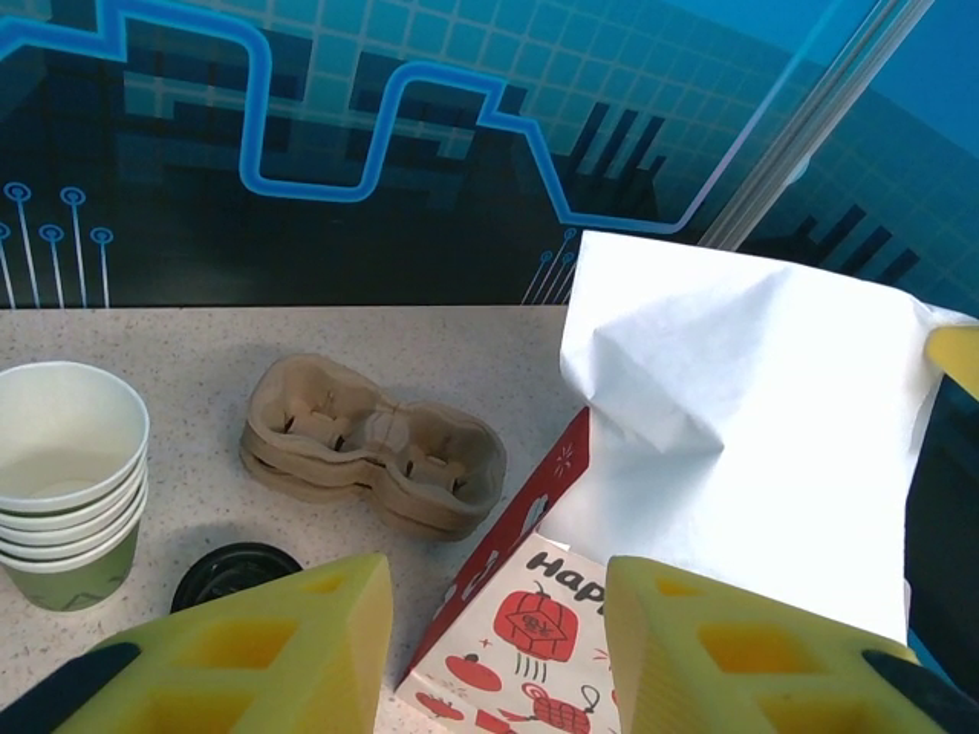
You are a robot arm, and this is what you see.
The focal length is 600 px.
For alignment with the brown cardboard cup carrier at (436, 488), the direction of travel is left.
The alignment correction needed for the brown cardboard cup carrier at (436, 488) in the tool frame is 49 millimeters to the left and 229 millimeters down.
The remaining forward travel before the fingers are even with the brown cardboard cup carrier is 310 millimeters.
